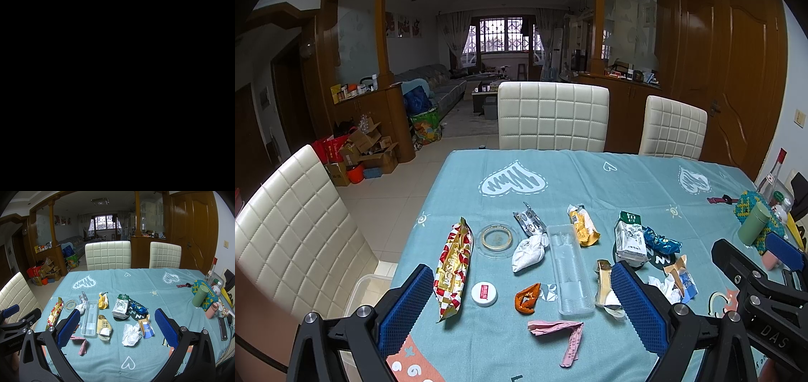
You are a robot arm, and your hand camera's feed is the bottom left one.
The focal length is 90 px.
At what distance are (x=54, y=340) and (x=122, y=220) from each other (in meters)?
6.187

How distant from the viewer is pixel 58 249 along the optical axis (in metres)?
1.800

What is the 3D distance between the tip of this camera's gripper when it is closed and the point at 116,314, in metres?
0.215

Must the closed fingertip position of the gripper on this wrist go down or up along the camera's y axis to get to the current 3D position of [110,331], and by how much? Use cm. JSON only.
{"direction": "down", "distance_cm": 12.3}

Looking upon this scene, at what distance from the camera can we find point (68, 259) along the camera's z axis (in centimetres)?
236.5

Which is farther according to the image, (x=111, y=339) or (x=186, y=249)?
(x=186, y=249)

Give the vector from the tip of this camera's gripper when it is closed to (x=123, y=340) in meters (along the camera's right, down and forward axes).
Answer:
(0.021, 0.152, 0.141)

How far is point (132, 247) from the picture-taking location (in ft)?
6.255

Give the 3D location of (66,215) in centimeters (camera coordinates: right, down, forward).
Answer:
(-252.9, -344.1, 295.1)

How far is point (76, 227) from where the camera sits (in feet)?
14.405

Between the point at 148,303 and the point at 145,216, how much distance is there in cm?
234.4

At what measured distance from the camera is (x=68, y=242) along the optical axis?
2.367m

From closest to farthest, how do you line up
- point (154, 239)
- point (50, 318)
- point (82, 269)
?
1. point (50, 318)
2. point (154, 239)
3. point (82, 269)

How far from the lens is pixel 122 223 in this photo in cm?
475.6

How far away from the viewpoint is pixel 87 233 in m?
5.030

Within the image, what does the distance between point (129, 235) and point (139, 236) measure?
10.798ft

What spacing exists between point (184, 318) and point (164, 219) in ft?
7.907

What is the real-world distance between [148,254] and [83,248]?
2904 millimetres

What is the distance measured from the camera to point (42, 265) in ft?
5.777

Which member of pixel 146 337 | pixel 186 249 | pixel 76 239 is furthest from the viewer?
pixel 76 239

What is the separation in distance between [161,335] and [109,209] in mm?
6129

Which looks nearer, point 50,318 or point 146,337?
point 146,337

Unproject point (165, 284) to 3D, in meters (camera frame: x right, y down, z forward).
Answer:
(0.309, -0.008, 0.529)

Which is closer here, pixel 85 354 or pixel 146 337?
pixel 85 354

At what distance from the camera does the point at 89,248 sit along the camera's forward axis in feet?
2.311

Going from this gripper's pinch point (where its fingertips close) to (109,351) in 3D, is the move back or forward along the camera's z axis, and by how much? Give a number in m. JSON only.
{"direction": "forward", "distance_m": 0.111}

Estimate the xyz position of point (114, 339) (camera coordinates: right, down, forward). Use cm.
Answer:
(-1.2, 19.1, 27.7)
